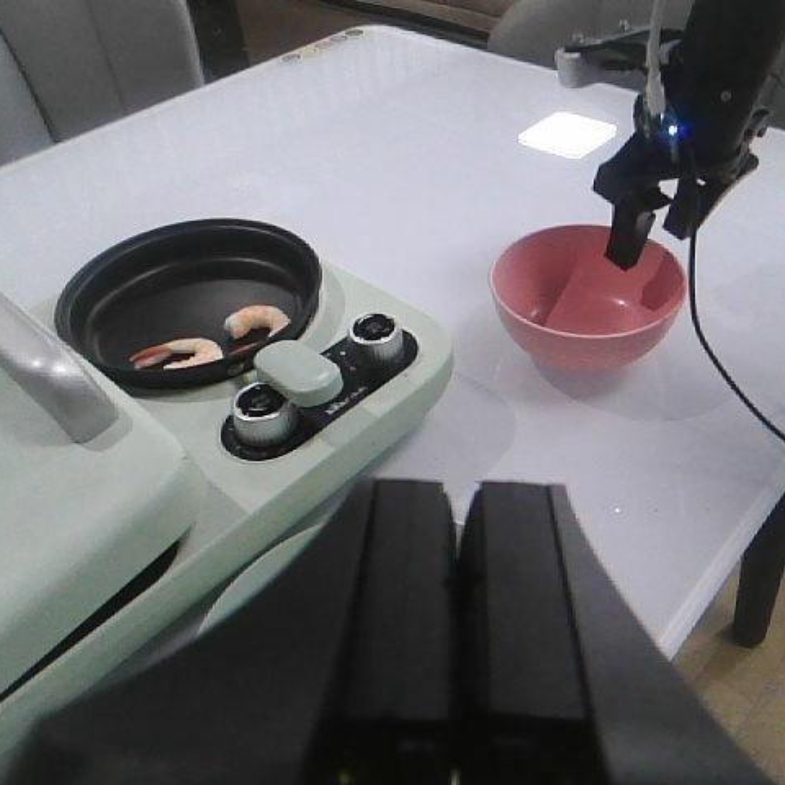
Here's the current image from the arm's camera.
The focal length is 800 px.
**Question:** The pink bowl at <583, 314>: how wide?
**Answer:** About 130 mm

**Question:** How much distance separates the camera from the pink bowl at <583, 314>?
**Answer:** About 594 mm

